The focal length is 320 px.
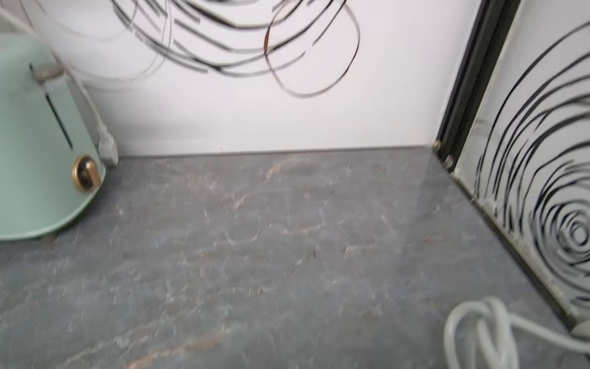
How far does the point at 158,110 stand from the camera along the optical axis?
1.493 feet

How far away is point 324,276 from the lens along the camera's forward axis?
0.290m

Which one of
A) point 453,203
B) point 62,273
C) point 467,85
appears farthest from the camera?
point 467,85

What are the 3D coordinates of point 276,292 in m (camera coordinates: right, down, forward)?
(-0.017, 0.091, 0.274)

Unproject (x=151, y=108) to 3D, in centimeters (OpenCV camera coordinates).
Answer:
(-20.9, -10.1, 45.3)

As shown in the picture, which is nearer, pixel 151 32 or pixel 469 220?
pixel 469 220

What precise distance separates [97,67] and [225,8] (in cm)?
18.8

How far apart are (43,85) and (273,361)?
11.84 inches

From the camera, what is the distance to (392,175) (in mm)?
422

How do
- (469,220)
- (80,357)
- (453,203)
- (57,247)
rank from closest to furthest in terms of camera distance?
(80,357)
(57,247)
(469,220)
(453,203)

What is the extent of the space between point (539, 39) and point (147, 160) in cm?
49.1

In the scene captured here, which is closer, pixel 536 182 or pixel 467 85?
pixel 536 182

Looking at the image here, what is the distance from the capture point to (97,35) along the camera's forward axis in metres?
0.399

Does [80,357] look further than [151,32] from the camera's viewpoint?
No

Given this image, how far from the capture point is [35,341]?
0.228 metres

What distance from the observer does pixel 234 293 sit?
27.1 cm

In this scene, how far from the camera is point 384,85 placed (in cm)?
46.3

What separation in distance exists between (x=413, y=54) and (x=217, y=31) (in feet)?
0.843

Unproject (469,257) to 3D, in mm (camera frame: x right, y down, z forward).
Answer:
(167, 67, 313)

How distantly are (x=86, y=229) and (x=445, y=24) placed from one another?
487mm

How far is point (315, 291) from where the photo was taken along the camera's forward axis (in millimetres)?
276

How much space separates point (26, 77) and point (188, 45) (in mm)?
197

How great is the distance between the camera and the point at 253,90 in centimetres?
45.2
